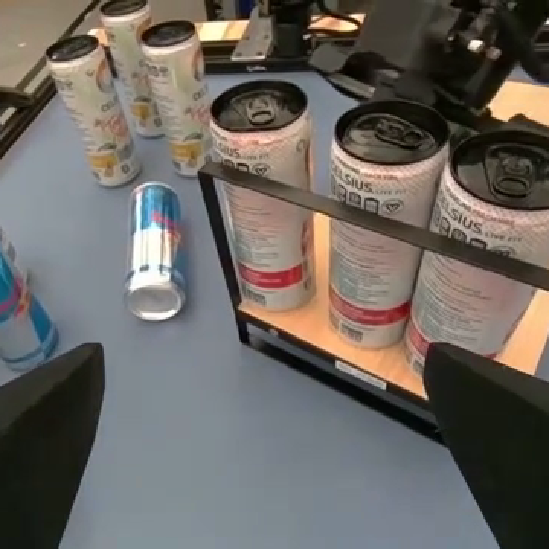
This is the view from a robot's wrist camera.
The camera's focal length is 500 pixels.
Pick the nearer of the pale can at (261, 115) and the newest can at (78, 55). pale can
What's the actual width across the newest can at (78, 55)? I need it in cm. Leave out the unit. 5.0
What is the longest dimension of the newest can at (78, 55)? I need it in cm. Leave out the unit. 15.3
